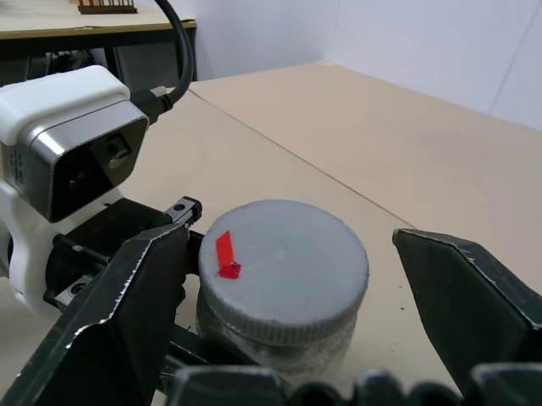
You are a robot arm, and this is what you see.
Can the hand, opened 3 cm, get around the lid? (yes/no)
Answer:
No.
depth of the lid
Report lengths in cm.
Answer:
9.8
